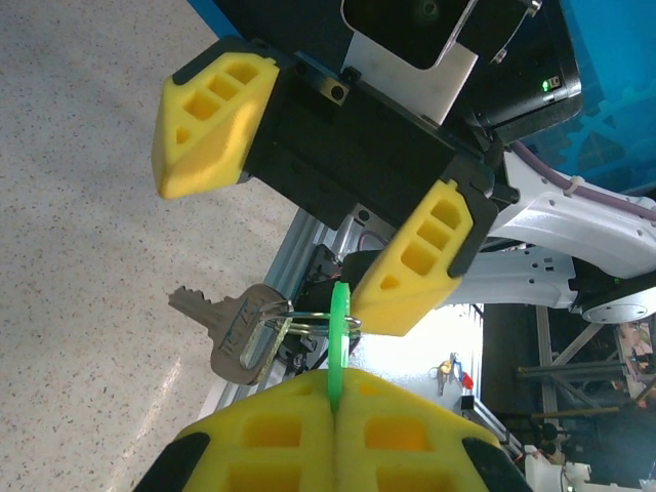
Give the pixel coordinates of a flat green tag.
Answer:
(338,339)

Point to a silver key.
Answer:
[231, 328]

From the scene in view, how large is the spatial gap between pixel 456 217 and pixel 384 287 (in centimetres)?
4.1

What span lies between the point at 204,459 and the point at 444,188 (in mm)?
120

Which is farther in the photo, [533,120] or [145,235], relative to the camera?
[145,235]

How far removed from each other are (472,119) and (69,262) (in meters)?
0.357

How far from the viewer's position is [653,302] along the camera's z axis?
1.197ft

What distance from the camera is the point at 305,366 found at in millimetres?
529

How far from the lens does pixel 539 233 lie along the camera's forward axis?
32.5 centimetres

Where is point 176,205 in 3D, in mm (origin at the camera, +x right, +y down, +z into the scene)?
(-175, -46, 461)

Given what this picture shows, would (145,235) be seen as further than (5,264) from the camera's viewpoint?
Yes

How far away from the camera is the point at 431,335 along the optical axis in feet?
2.698

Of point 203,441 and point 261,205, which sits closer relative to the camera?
point 203,441

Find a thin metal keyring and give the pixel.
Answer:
(309,323)

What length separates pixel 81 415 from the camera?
336 millimetres

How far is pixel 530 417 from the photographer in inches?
114.02

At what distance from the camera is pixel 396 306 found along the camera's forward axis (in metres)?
0.123

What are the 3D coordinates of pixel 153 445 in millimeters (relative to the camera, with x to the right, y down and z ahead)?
(-164, 188, 371)

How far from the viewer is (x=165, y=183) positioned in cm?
12.5

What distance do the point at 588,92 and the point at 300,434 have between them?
2.237ft
